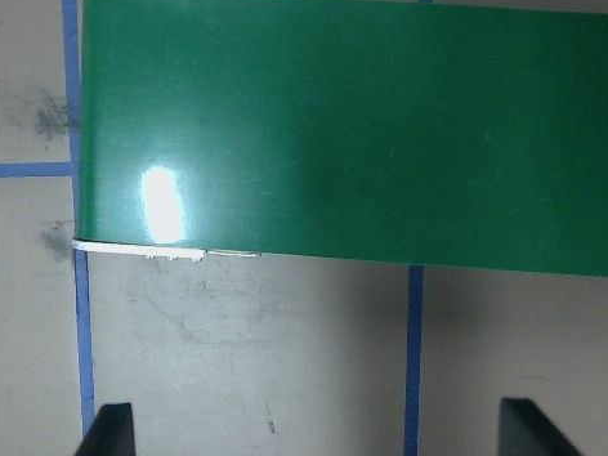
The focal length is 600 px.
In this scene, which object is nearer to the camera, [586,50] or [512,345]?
[586,50]

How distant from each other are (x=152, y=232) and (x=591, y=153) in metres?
0.261

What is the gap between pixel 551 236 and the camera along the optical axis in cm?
36.0

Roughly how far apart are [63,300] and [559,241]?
0.338m

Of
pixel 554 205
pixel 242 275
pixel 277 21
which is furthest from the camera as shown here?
pixel 242 275

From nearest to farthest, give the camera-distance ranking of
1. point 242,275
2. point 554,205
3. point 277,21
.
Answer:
1. point 277,21
2. point 554,205
3. point 242,275

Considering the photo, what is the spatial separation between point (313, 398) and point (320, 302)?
0.074 metres

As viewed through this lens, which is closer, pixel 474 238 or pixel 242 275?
pixel 474 238

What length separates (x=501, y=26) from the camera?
34.1cm

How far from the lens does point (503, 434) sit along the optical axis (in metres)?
0.150

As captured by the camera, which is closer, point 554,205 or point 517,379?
point 554,205

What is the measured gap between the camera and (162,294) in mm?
433

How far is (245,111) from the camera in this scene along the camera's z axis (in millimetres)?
344

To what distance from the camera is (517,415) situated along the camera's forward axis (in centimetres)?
14.1

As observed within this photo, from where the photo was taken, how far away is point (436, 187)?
1.159ft

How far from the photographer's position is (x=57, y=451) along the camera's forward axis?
1.490 ft

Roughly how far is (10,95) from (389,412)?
1.171ft

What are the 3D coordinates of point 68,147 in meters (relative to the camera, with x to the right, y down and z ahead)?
(-0.167, -0.057, 0.413)

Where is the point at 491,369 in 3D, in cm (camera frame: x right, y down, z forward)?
(13.5, 10.2, 44.7)

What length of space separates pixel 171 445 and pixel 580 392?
0.995 feet

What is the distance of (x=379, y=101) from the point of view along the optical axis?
0.345 m

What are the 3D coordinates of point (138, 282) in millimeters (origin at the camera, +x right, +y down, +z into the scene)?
(-121, 40, 431)

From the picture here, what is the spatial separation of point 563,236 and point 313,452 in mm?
239
